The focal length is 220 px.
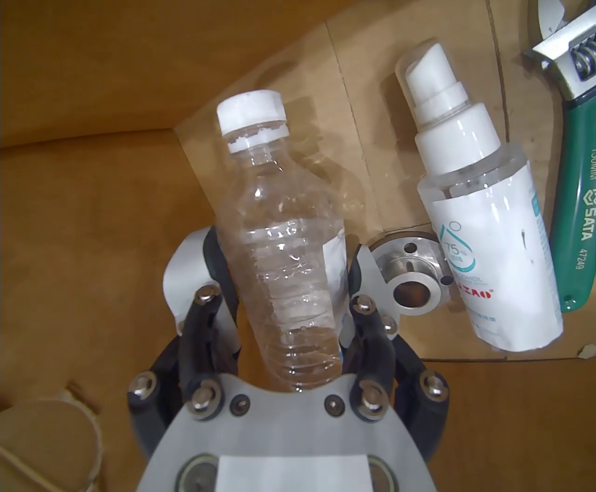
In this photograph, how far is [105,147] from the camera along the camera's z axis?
0.115 meters

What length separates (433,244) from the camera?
0.119 metres

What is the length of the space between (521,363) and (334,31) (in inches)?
8.39

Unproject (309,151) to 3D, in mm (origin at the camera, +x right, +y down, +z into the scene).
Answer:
(11, -56, 127)

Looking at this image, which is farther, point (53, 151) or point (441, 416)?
point (53, 151)

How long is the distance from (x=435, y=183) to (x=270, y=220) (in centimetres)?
7.1

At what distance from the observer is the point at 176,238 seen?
0.142 meters

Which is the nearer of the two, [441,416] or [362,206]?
[441,416]

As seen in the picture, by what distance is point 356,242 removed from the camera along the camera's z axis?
5.50 inches

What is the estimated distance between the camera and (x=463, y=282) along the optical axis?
3.95 inches

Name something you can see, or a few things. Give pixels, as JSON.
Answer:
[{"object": "clear plastic bottle", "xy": [261, 153]}]

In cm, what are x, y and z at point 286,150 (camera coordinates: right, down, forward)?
(-0.2, -4.5, 10.1)

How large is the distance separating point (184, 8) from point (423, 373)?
0.487 ft

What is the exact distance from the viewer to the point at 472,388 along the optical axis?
0.124 metres

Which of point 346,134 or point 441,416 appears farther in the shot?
point 346,134

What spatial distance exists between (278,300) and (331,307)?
2.8cm

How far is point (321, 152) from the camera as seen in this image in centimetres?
12.5

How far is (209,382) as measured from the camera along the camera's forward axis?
0.061 meters
